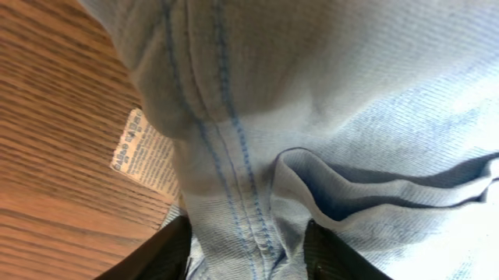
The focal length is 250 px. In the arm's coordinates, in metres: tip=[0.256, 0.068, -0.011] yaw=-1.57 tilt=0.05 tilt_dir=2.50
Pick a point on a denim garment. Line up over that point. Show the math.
Denim garment: at (321, 99)
Where the gripper would land: (247, 230)
Gap right in the picture ≈ 0.018 m
Gap up in the picture ≈ 0.055 m
Picture right, in the arm's axes = (cos(yaw), sin(yaw)) = (cos(-1.57), sin(-1.57)) = (0.001, -1.000)
Picture up, in the arm's axes = (-sin(yaw), cos(yaw)) = (1.000, 0.001)
Move = gap right × picture right + gap up × picture up = 0.018 × (0.001, -1.000) + 0.055 × (1.000, 0.001) = (0.055, -0.018) m
New position = tip + move = (0.256, 0.068) + (0.055, -0.018) = (0.311, 0.050) m
Distance to move = √(0.055² + (-0.018)²) = 0.058 m
Lined up before moving (within 0.02 m)? 0.058 ≥ 0.02, so no
